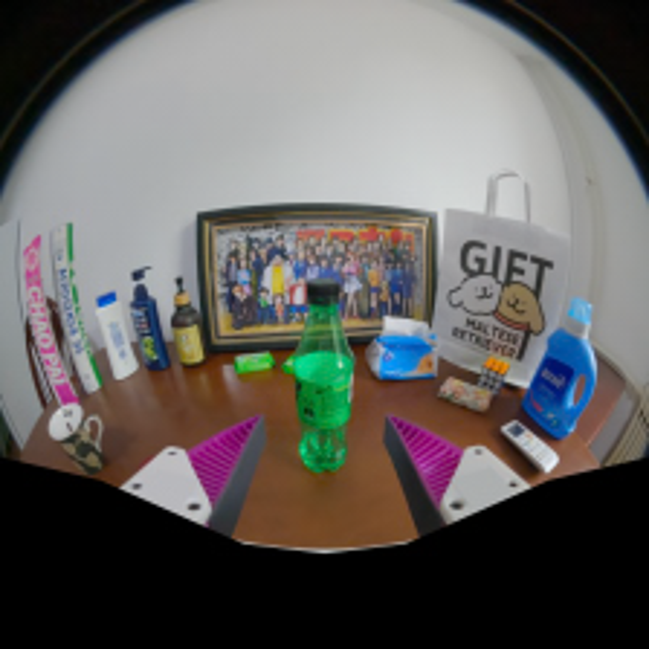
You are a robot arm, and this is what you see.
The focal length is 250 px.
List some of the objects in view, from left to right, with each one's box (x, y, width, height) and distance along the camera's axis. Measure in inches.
- white bottle: [96, 293, 43, 87]; 17.8 in
- dark blue pump bottle: [130, 267, 41, 104]; 17.7 in
- brown pump bottle: [171, 278, 35, 87]; 20.0 in
- framed group photo: [197, 203, 240, 148]; 22.7 in
- green small box: [235, 351, 40, 23]; 21.1 in
- green plastic bottle: [293, 278, 60, 194]; 9.3 in
- blue tissue pack: [365, 333, 72, 47]; 19.3 in
- white gift bag: [432, 171, 139, 217]; 17.0 in

